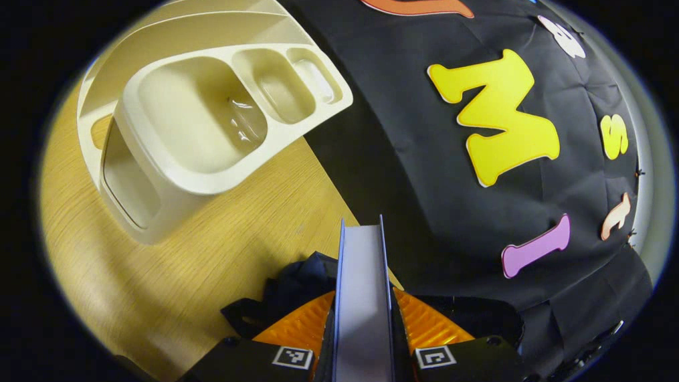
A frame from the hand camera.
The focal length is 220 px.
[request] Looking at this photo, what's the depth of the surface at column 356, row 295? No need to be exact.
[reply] 0.12 meters.
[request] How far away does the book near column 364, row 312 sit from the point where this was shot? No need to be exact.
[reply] 0.11 meters.
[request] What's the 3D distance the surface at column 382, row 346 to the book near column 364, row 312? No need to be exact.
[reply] 0.03 meters.
